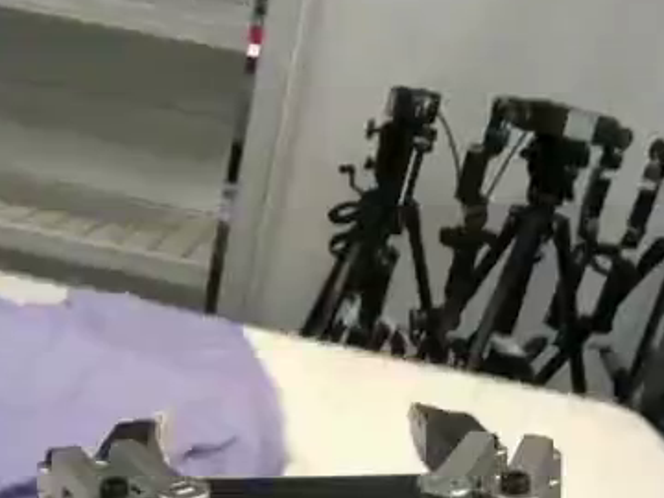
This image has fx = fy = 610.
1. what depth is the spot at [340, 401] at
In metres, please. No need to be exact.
Maybe 0.47 m.
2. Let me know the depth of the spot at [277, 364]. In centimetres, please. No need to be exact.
Approximately 51 cm.
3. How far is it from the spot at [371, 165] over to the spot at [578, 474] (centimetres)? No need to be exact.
Roughly 73 cm in a straight line.
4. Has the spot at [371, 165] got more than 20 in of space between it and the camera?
yes
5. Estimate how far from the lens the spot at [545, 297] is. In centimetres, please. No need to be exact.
Looks like 142 cm.
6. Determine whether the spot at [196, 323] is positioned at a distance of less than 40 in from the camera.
yes
